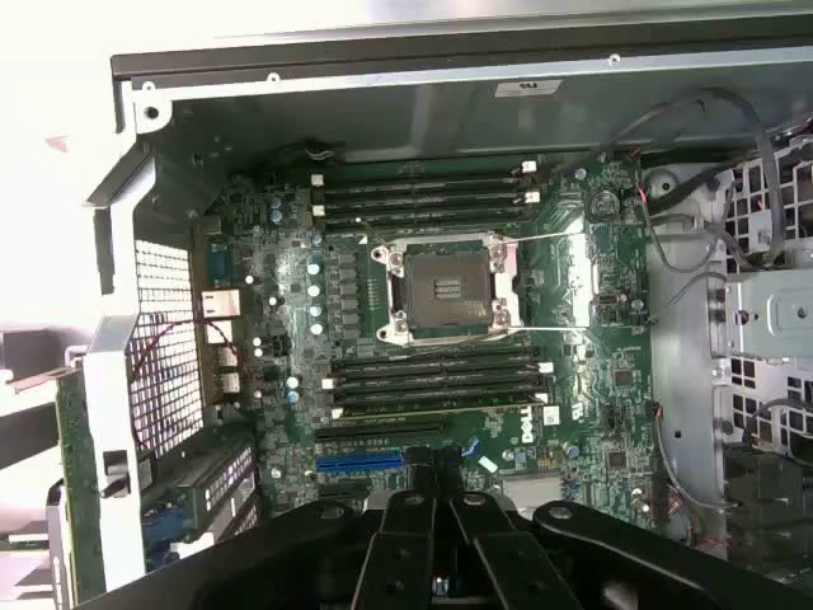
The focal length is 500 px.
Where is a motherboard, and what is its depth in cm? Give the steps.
Location: (441, 301)
Edge pixels: (212, 356), (648, 338)
Size in the image = sqrt((648 - 212)**2 + (356 - 338)**2) = 436 px
Physical size ~ 30.5 cm
Depth = focal length * physical size / size in the image = 500 * 30.5 / 436 = 35.0 cm
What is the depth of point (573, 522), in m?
0.099
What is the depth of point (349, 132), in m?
0.295
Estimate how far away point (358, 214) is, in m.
0.346
